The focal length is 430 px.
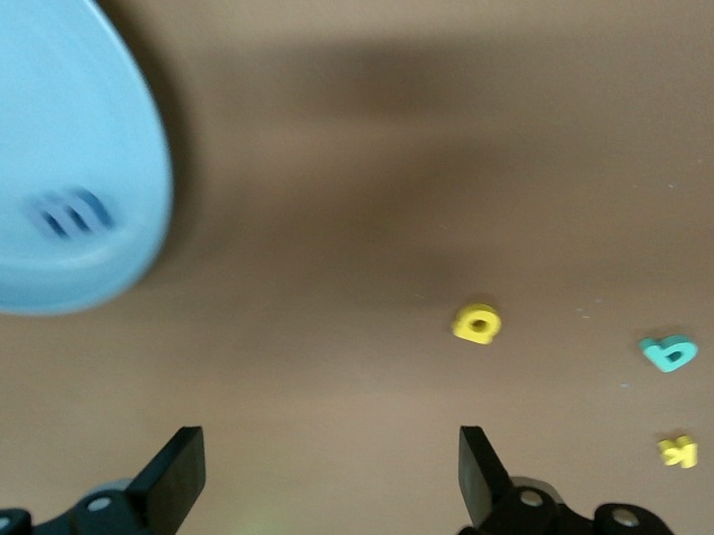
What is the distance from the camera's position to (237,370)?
11.90 inches

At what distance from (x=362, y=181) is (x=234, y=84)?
0.077 m

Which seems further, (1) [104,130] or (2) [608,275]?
(2) [608,275]

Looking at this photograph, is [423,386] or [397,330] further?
[423,386]

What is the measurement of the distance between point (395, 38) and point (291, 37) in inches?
1.85

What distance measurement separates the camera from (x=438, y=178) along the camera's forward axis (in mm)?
229

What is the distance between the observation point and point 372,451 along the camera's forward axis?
0.350 m

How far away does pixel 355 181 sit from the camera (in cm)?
23.0

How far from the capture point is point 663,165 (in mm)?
224

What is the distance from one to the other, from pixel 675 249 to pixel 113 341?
1.175ft

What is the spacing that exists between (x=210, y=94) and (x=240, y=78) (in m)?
0.017

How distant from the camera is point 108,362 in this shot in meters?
0.300

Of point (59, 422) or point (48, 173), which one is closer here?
point (48, 173)

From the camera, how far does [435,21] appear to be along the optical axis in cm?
19.1

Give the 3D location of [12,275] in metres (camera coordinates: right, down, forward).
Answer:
(-0.201, 0.002, 0.247)

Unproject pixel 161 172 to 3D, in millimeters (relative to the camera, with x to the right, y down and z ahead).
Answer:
(-96, -48, 208)

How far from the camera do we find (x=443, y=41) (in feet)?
0.639

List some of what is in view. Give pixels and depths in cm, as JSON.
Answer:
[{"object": "blue plate", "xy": [100, 100], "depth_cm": 20.1}]
